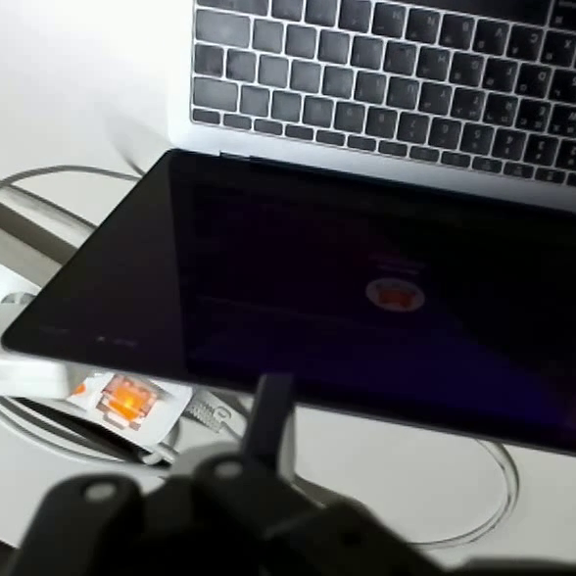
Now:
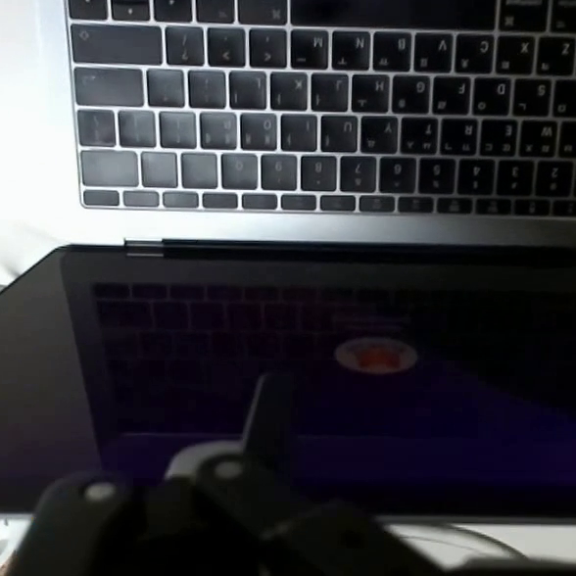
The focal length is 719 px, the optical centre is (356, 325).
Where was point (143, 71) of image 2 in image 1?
[251, 19]
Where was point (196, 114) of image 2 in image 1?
[289, 60]
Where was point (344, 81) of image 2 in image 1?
[412, 51]
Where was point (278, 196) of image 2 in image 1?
[346, 136]
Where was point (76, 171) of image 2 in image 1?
[189, 93]
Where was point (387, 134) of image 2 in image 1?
[441, 99]
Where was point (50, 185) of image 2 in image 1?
[167, 98]
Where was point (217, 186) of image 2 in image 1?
[298, 121]
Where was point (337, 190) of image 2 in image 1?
[394, 138]
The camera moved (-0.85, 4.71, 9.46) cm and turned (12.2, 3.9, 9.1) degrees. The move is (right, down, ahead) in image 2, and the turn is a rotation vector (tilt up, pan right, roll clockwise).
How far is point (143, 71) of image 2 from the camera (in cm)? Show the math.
In image 1: (251, 19)
Lens distortion: small
With the camera's turn undone = (251, 19) rotated by (-12.2, -3.9, -9.1) degrees = (175, 206)
Shift in y = 206 - 71 = 135 px
Pixels from centre = 206 - 325 = -119 px
Depth = (focal length × move down - pixels from centre × move ahead) / shift = (719 × 4.71 - (-119) × 9.46) / 135 = (3386.49 - (-1125.74)) / 135 = 4512.23 / 135 = 33.4 cm
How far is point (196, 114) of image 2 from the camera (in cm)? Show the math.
In image 1: (289, 60)
Lens distortion: small
With the camera's turn undone = (289, 60) rotated by (-12.2, -3.9, -9.1) degrees = (216, 238)
Shift in y = 238 - 114 = 124 px
Pixels from centre = 238 - 325 = -87 px
Depth = (focal length × move down - pixels from centre × move ahead) / shift = (719 × 4.71 - (-87) × 9.46) / 124 = (3386.49 - (-823.02)) / 124 = 4209.51 / 124 = 33.9 cm
